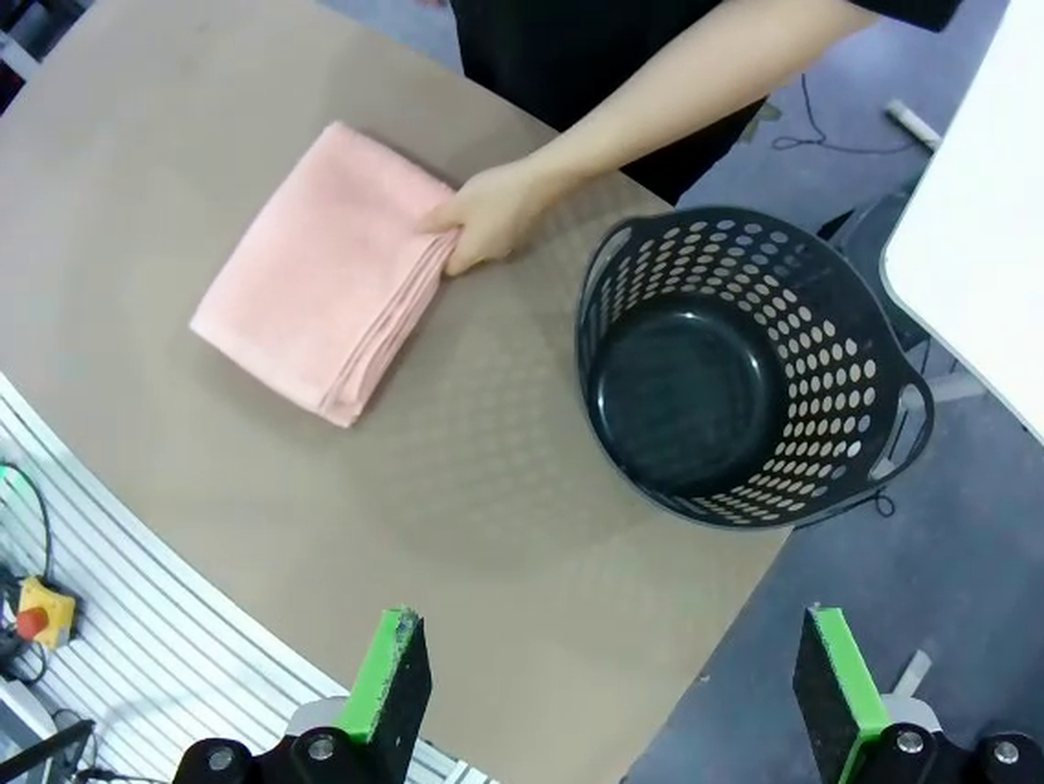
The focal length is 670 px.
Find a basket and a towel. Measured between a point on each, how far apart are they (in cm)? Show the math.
Basket: pixel (747, 375), depth ≈ 66.3 cm
Towel: pixel (327, 283), depth ≈ 58.4 cm
Gap across the image ≈ 41.6 cm
Depth gap = 66.3 - 58.4 = 7.9 cm
Straight-line distance = sqrt(gap across the image^2 + depth gap^2) = sqrt(41.6^2 + 7.9^2) = 42.3 cm
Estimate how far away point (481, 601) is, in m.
0.64
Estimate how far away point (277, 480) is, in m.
0.62
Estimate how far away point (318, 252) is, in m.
0.58
